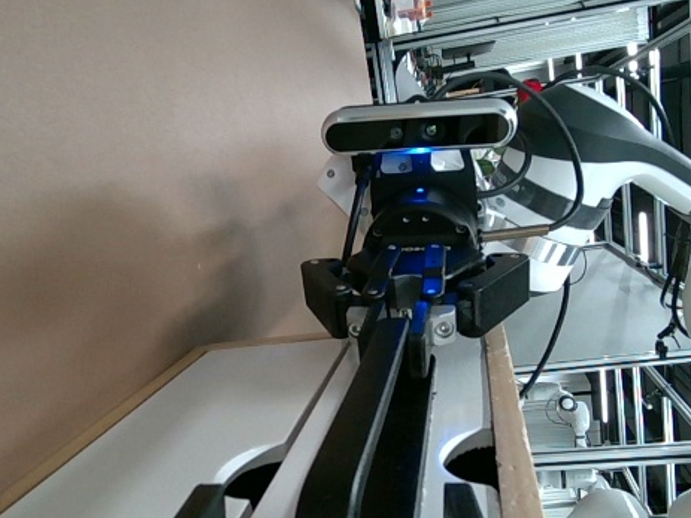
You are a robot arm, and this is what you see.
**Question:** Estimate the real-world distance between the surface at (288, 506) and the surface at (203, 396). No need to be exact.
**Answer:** 132 mm

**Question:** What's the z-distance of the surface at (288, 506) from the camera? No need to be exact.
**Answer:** 192 mm

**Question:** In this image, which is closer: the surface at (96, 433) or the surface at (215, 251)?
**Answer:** The surface at (96, 433)

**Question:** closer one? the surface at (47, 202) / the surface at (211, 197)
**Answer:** The surface at (47, 202)

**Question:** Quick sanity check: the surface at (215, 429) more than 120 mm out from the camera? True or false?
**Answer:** True

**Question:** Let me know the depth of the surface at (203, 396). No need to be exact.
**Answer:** 311 mm

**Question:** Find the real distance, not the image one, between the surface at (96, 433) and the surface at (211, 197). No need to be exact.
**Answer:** 226 mm

